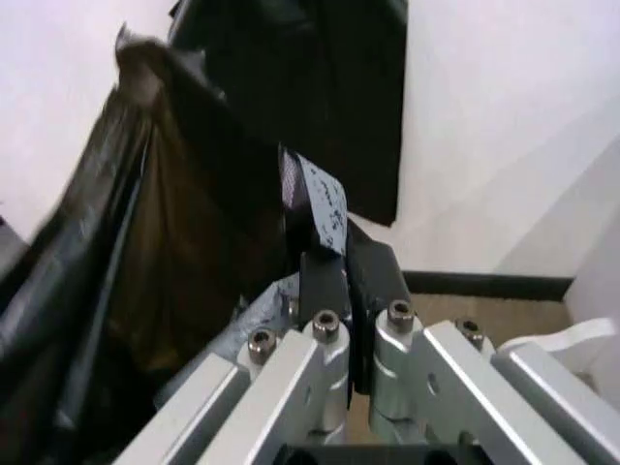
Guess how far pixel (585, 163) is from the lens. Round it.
45 centimeters
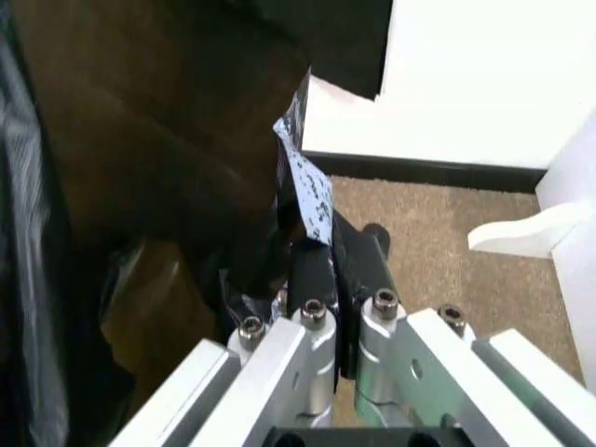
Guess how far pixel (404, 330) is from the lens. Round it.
8 centimeters
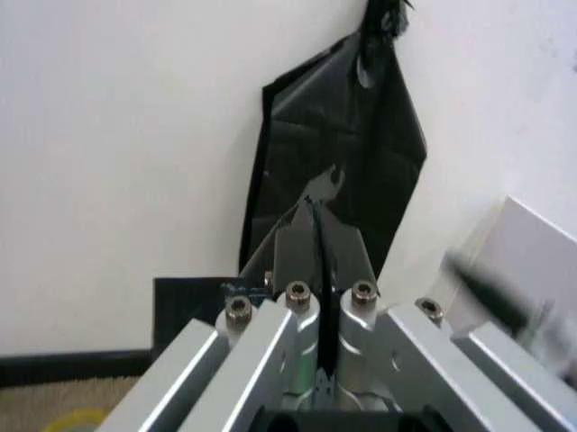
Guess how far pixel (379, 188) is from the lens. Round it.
53 centimeters
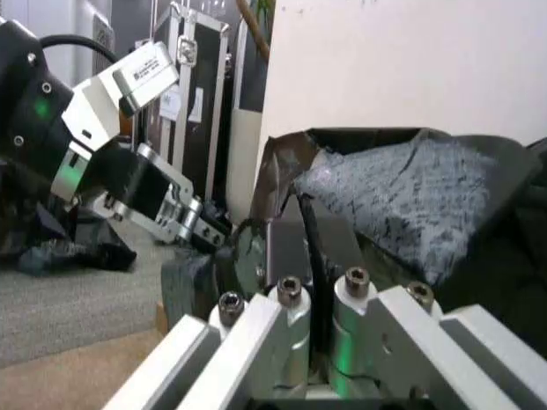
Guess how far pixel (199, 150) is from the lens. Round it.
124 centimeters
